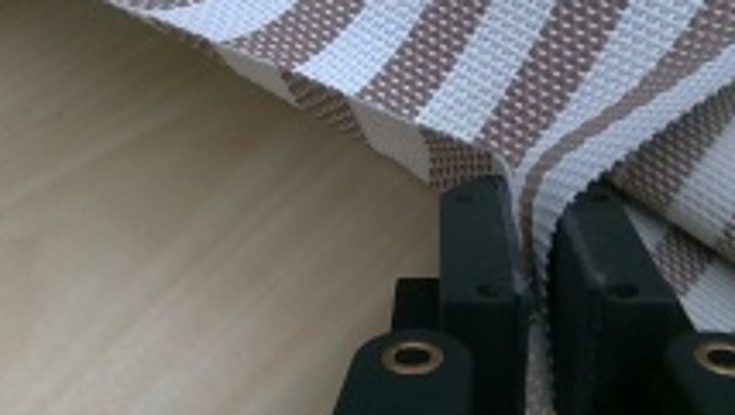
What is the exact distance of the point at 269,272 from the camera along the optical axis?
17.1 centimetres

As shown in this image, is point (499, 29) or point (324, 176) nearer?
point (499, 29)

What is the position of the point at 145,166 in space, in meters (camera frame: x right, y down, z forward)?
(-0.053, -0.010, 0.187)

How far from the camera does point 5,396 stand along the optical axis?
0.160 meters

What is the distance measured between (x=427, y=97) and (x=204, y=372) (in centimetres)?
7.5

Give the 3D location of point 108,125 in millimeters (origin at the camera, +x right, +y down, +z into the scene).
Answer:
(-64, -21, 195)

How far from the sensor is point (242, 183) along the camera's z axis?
184 mm

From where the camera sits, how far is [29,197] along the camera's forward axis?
184mm

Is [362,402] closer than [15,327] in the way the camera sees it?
Yes

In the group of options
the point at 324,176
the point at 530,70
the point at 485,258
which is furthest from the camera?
the point at 324,176

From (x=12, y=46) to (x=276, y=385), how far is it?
0.123 meters

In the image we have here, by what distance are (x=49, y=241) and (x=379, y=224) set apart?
74mm

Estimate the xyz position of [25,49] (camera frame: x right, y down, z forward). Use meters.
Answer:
(-0.090, -0.042, 0.210)

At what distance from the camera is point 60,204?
183 mm

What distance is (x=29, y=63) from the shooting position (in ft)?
0.679

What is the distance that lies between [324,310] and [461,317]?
0.298ft

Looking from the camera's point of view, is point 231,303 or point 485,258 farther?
point 231,303

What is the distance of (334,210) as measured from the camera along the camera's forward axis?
0.178 metres

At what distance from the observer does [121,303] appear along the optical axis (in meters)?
0.169

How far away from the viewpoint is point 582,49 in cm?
14.9

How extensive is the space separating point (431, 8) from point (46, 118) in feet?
0.331

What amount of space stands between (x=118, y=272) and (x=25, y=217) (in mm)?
28

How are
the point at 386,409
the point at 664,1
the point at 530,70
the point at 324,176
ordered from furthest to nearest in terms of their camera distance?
1. the point at 324,176
2. the point at 530,70
3. the point at 664,1
4. the point at 386,409
